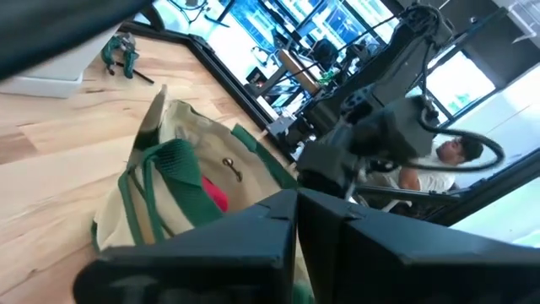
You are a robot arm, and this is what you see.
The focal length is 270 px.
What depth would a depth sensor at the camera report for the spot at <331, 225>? around 2.9 inches
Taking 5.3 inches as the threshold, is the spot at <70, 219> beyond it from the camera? yes
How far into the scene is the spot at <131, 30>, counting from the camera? around 21.1 inches
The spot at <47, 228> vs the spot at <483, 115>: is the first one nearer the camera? yes
